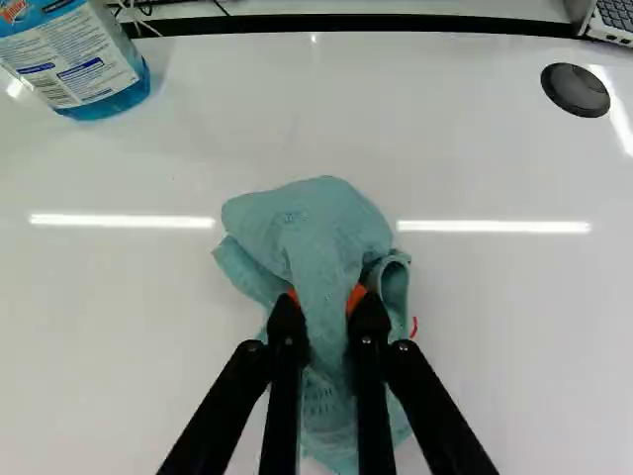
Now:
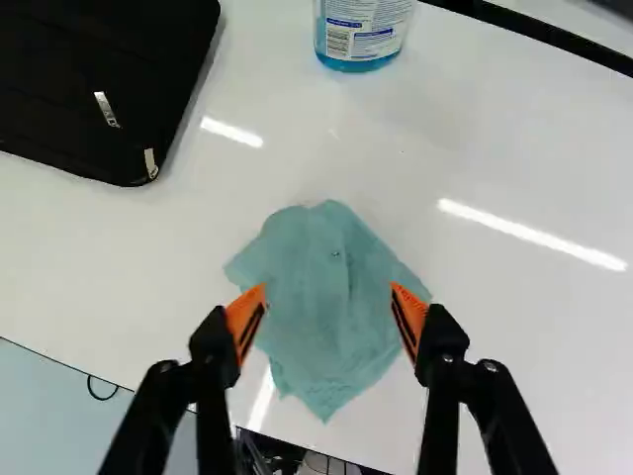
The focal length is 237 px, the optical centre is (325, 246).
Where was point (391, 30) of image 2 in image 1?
[98, 59]
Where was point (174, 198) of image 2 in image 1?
out of view
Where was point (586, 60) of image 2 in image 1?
[366, 35]
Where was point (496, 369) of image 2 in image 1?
on the gripper
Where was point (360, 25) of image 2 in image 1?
[52, 64]
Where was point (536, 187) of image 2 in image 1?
[344, 170]
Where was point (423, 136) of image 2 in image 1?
[195, 155]
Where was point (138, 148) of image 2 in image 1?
out of view
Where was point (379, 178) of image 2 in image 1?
[144, 217]
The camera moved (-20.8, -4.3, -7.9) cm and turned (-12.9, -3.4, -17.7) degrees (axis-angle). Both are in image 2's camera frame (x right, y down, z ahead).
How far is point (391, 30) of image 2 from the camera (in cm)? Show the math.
In image 1: (98, 59)
Lens distortion: too large to triangulate
Depth ~ 25.5 cm
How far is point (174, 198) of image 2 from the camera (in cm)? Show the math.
In image 1: out of view, so can't triangulate
Depth ~ 28.9 cm
